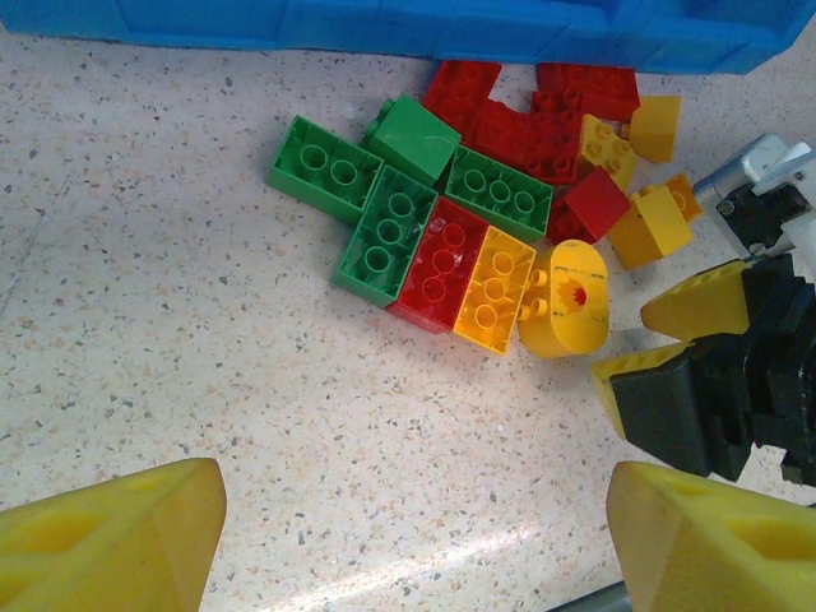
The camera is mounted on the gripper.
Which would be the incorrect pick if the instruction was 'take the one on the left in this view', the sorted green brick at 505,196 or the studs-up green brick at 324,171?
the sorted green brick
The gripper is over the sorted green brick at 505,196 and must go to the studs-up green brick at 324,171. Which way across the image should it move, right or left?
left
